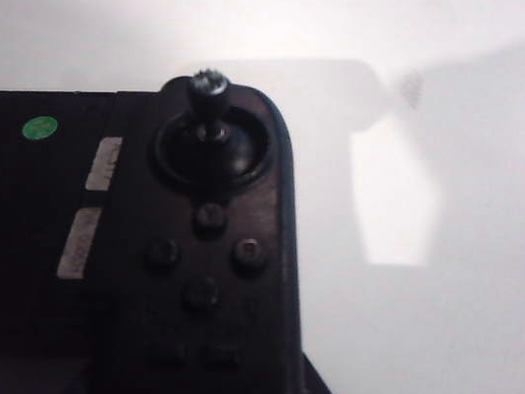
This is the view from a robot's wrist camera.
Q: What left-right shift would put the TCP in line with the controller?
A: Laterally, the controller lies away from the gripper tips by 0.019 metres to the left.
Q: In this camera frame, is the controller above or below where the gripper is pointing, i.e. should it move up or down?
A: In this camera frame, the fingers aim at the controller once they move up.
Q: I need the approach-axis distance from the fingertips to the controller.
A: In the gripper's forward direction, the gap from the tips to the controller measures 0.013 metres.
